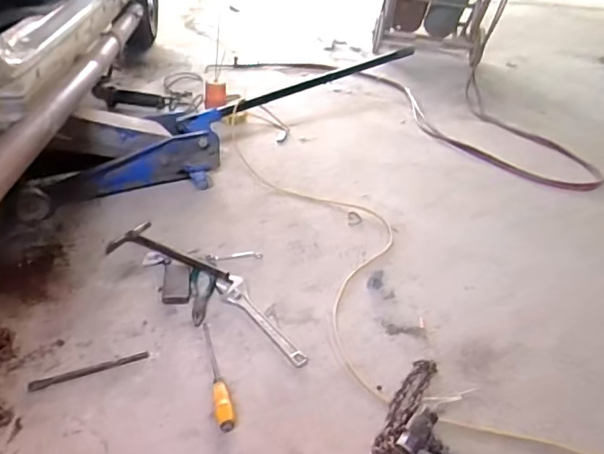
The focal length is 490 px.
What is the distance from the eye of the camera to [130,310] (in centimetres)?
105.2

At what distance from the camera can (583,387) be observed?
3.649 feet

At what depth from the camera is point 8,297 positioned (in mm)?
1043

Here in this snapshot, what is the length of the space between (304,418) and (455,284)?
19.24 inches

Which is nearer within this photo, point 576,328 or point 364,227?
point 576,328

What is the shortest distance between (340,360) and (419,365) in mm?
161

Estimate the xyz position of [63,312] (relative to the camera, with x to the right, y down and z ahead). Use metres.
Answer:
(-0.496, 0.178, 1.026)

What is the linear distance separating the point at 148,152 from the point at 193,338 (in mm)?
652

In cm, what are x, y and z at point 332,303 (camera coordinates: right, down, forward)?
(6.8, 17.4, 112.3)

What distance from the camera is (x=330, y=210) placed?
145.9 centimetres

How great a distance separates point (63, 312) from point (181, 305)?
0.783 feet

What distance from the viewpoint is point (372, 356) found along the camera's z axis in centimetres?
102.3

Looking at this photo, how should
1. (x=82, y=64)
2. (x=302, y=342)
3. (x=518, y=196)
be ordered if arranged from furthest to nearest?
(x=518, y=196), (x=82, y=64), (x=302, y=342)

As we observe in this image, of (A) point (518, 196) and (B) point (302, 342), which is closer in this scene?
(B) point (302, 342)

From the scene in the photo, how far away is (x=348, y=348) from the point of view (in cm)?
103.0

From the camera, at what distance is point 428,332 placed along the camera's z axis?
3.608 feet

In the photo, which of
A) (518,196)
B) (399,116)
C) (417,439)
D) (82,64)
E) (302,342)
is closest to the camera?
(417,439)

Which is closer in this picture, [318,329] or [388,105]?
[318,329]

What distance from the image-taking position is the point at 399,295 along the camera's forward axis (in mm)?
1191

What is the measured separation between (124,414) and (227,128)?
4.066 ft

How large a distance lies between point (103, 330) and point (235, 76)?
5.781 feet

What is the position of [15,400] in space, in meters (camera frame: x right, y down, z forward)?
(-0.488, 0.295, 0.840)

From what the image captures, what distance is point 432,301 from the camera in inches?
44.98
